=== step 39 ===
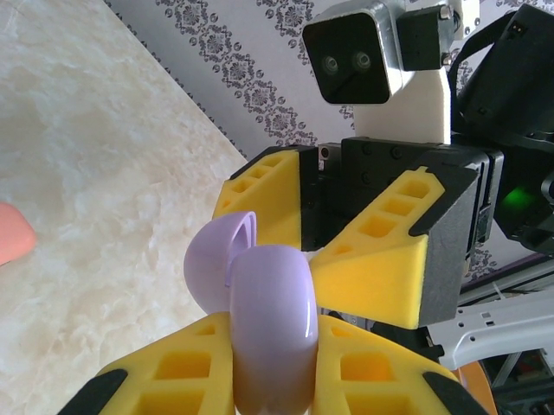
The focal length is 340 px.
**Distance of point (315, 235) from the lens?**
20.3 cm.

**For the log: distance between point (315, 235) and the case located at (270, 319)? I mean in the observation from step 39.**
13.6 cm.

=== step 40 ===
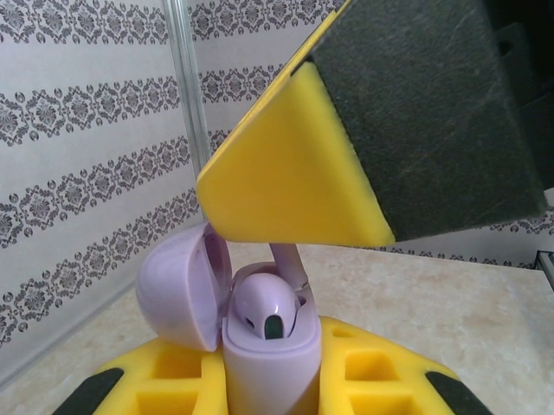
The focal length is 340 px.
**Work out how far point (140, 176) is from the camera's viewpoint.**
70.6 cm.

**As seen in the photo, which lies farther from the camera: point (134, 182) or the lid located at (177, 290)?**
Point (134, 182).

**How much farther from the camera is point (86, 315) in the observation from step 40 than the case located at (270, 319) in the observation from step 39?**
54.2 cm.

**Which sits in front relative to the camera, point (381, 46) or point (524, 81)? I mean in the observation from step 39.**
Point (381, 46).

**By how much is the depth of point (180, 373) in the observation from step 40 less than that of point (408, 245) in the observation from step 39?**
3.2 cm.

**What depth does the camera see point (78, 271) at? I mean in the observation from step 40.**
59.3 cm.

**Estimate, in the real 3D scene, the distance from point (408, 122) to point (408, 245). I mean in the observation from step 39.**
8.6 cm.

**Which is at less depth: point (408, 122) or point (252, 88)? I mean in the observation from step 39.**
Point (408, 122).

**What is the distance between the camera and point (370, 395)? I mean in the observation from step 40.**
5.5 cm.

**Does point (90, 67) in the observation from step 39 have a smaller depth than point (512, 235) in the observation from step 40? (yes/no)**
Yes.

